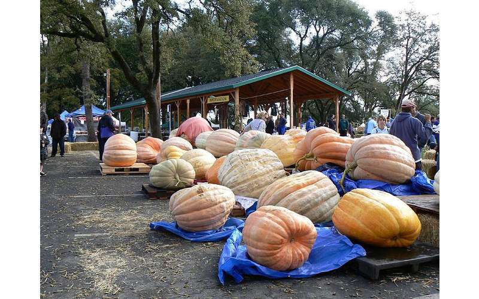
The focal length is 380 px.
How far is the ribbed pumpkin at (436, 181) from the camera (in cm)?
384.0
